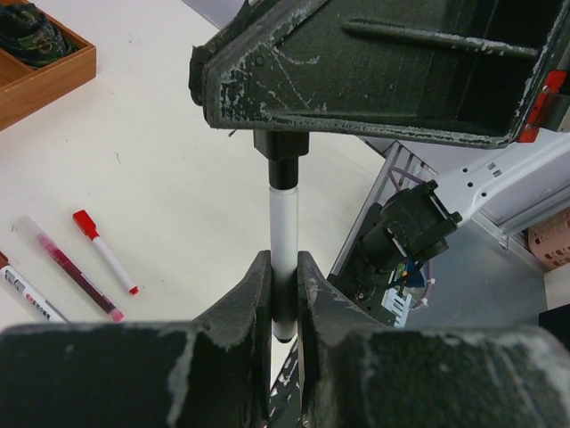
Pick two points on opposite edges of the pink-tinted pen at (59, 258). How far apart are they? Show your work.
Physical size ≈ 14.4 cm
Edges: (18, 219), (123, 317)
Size in the image = √((123 - 18)² + (317 - 219)²) = 144 px
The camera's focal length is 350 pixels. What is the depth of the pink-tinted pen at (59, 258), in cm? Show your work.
Distance from the camera = focal length · physical size / size in the image = 350 · 14.4 / 144 = 35.0 cm
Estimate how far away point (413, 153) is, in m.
0.731
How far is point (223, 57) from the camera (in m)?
0.071
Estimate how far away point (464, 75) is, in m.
0.091
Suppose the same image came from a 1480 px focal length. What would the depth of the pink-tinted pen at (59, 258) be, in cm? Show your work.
Distance from the camera = focal length · physical size / size in the image = 1480 · 14.4 / 144 = 148.0 cm
